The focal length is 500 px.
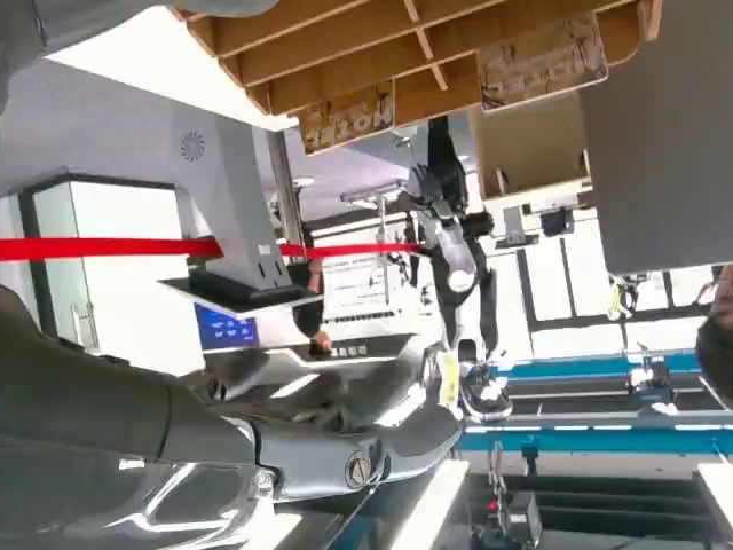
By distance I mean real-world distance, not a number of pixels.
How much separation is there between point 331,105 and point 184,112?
138.8cm

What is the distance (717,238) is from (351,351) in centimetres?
778.9

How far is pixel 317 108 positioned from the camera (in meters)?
0.290

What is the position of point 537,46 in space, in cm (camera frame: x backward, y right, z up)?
(-24.5, 8.2, 11.0)

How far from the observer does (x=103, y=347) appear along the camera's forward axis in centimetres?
305.2

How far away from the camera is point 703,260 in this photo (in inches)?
12.32

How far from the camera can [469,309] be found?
1.951 m

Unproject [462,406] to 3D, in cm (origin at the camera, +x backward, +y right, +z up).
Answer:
(-223.3, 41.8, -58.2)

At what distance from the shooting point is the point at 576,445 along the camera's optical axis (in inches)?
171.28

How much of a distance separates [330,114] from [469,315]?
1.736 meters

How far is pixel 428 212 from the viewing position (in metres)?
1.989

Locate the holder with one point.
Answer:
(378,39)

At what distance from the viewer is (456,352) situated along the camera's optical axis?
199.2cm

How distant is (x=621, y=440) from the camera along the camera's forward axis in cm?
421.2
